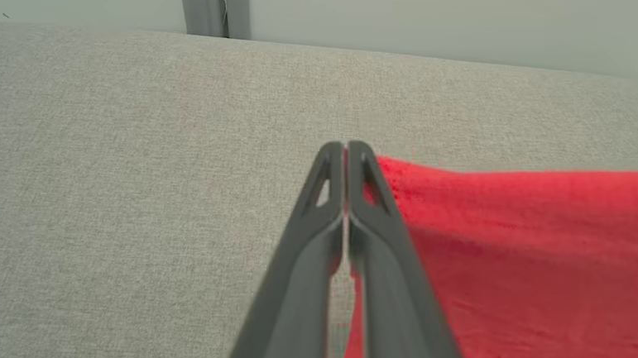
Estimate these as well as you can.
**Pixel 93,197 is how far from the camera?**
10.5 inches.

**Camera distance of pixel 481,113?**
13.1 inches.

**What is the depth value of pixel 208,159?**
11.3 inches.

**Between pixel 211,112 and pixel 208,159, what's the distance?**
1.7 inches.

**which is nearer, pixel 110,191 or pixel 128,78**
Pixel 110,191.

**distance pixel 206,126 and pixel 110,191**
3.1 inches.

